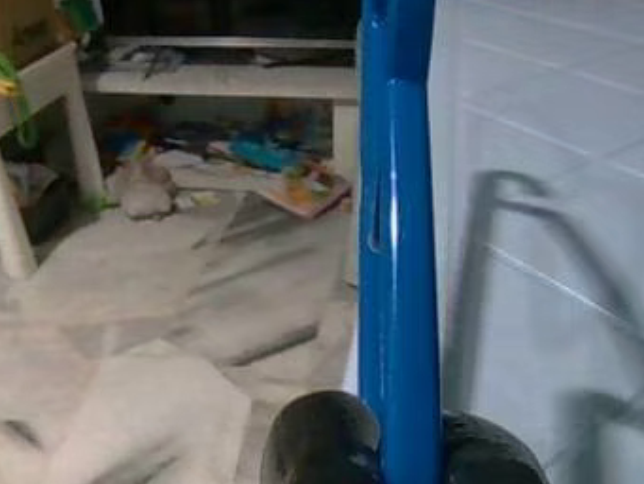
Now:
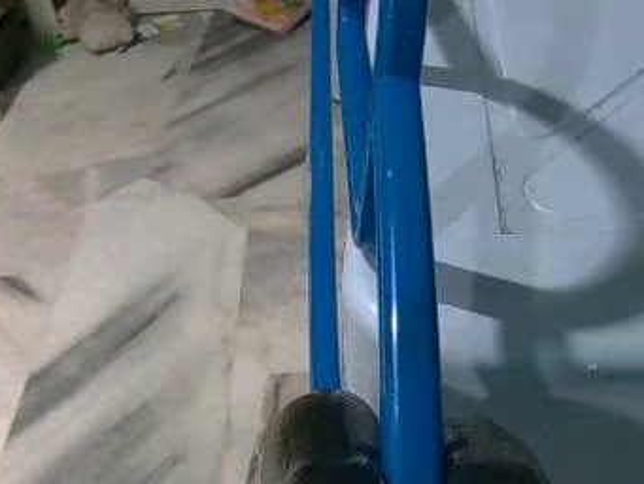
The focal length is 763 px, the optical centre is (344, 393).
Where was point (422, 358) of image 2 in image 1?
on the gripper
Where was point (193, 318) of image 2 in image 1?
[188, 482]
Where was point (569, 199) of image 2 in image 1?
out of view
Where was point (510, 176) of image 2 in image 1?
out of view
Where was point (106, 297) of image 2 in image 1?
[106, 452]
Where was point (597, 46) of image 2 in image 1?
[558, 376]
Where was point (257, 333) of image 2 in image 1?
out of view
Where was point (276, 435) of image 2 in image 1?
on the gripper
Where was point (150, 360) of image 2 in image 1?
out of view
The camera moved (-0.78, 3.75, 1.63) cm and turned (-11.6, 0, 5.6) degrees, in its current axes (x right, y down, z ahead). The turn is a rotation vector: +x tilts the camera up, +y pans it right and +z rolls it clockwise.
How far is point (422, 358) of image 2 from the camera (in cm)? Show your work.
Same point in image 1: it moves with the camera, so can't triangulate
Estimated depth ≈ 7.8 cm
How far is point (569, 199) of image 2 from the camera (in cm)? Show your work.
Same point in image 1: out of view, so can't triangulate
Estimated depth ≈ 16.4 cm
